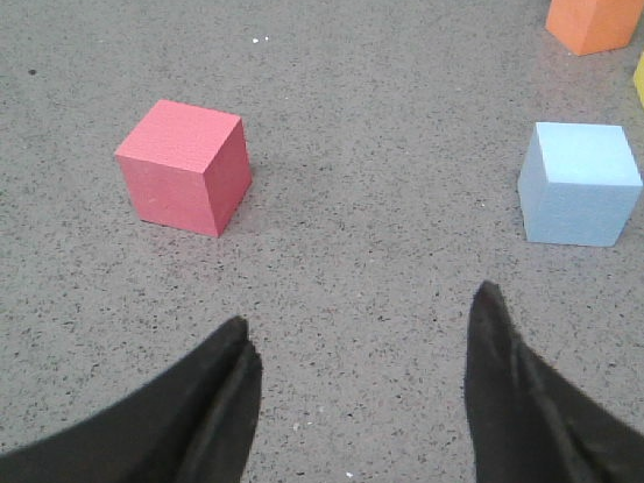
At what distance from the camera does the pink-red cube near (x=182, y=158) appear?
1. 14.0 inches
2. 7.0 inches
1
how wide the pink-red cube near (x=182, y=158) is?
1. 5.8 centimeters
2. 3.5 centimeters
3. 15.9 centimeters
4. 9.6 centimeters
4
